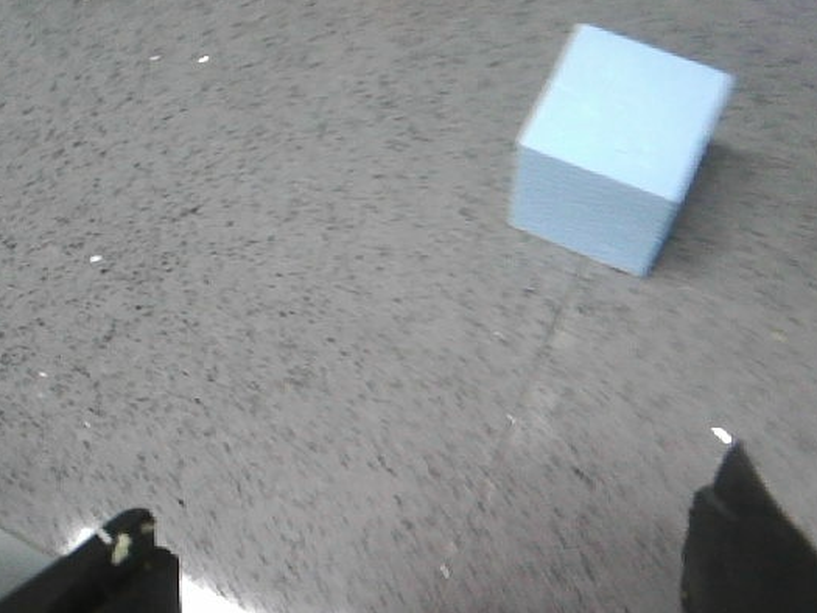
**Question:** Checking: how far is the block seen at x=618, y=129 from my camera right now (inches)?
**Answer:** ~11.1 inches

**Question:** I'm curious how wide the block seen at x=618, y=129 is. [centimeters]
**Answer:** ~6.2 centimeters

